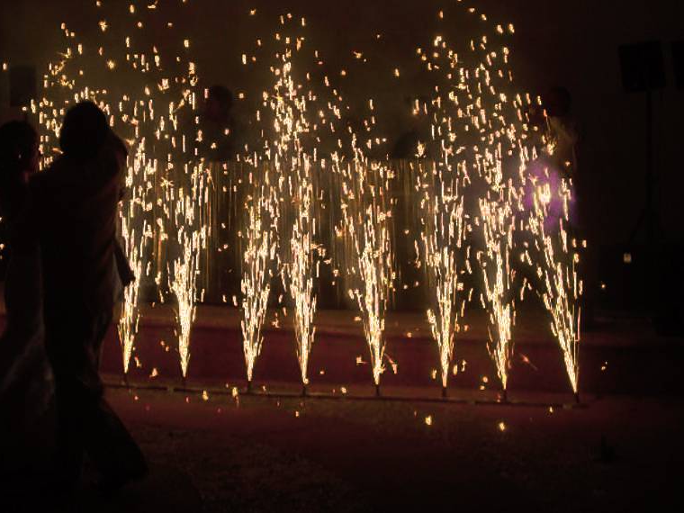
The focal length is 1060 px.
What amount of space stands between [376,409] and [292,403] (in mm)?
569

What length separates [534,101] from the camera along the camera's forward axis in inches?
412

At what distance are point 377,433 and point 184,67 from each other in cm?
678

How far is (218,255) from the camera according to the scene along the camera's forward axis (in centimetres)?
932

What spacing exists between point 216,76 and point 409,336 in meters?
5.31

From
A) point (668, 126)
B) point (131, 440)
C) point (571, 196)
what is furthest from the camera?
point (668, 126)

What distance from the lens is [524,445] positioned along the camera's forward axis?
5776 millimetres

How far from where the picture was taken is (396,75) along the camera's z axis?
11.3 m

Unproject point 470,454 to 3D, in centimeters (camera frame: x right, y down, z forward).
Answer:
(67, 104, 557)

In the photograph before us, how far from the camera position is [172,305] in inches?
359

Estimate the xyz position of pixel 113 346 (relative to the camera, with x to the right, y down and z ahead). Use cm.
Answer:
(-171, 67, 800)

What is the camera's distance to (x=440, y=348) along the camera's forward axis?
7.29 m

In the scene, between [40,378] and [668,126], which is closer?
[40,378]

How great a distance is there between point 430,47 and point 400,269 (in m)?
3.16

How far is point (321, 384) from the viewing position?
748cm

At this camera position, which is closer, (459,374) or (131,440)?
(131,440)

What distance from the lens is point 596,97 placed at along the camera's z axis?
10936mm

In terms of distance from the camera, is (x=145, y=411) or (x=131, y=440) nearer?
(x=131, y=440)

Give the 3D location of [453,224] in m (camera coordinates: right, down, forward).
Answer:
(0.94, -0.27, 8.98)

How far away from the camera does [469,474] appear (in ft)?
17.1

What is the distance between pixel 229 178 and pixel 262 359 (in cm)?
205

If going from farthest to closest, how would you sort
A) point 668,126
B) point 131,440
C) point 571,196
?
point 668,126
point 571,196
point 131,440

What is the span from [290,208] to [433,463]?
13.3 ft
